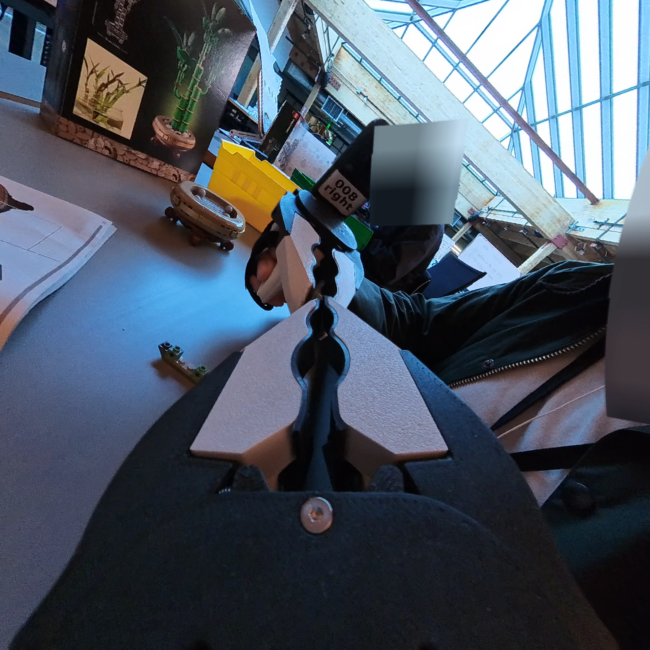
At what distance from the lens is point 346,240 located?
0.837ft

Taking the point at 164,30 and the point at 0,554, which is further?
the point at 164,30

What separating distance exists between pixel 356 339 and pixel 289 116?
1375 millimetres

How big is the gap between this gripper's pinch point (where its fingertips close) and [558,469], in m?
0.23

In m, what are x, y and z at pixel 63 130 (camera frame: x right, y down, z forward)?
(-0.337, -0.250, 0.351)

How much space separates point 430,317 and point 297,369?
0.39 meters

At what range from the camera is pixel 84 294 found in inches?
8.16

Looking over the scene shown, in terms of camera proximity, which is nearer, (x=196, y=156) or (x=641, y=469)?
(x=641, y=469)

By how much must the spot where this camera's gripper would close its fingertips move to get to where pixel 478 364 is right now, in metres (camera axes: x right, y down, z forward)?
(0.184, 0.061, 0.174)

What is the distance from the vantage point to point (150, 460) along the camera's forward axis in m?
0.06

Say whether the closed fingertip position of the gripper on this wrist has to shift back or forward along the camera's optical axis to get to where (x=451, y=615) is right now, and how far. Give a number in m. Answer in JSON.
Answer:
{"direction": "back", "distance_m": 0.113}

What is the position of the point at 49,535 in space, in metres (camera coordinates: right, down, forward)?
(-0.114, 0.087, 0.113)

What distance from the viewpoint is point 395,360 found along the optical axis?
0.301 ft

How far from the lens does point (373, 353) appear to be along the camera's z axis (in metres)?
0.10

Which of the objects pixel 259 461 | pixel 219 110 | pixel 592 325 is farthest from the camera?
pixel 219 110

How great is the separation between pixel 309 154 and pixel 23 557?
1718mm

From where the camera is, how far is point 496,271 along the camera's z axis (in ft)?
11.29

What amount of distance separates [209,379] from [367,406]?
49mm

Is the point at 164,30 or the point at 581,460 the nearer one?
the point at 581,460

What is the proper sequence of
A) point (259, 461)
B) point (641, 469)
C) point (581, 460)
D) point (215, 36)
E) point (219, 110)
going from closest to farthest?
point (259, 461) < point (641, 469) < point (581, 460) < point (215, 36) < point (219, 110)

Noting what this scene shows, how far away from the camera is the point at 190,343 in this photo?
0.773ft

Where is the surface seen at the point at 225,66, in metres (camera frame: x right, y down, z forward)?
(-0.152, -0.395, 0.417)

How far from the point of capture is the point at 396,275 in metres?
1.11

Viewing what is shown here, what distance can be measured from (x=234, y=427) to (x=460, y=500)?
0.05 m

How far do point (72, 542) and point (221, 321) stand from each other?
194mm

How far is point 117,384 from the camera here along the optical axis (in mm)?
173

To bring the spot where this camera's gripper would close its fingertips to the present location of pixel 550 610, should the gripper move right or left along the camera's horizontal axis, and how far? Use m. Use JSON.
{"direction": "right", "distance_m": 0.033}
